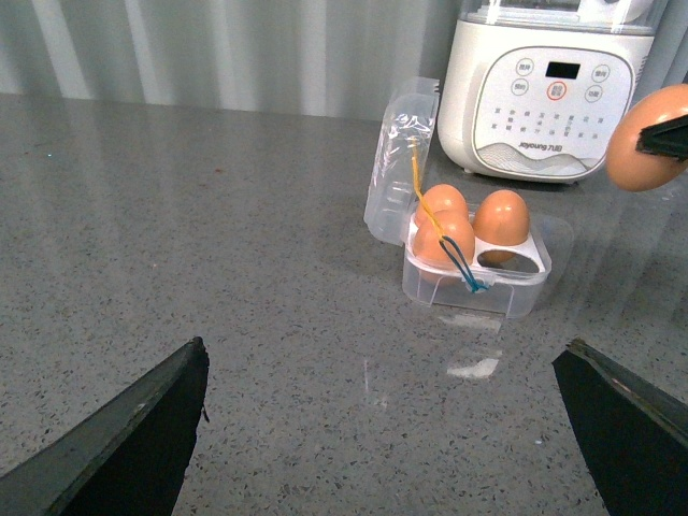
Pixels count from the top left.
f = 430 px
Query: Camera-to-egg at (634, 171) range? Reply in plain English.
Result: Close to 241 millimeters.
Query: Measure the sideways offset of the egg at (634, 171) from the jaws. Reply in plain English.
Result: About 156 millimeters to the right.
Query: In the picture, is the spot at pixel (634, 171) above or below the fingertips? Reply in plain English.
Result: The spot at pixel (634, 171) appears above the fingertips in the picture.
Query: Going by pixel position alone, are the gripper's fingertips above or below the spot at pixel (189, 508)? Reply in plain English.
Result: In the image, the gripper's fingertips are above the spot at pixel (189, 508).
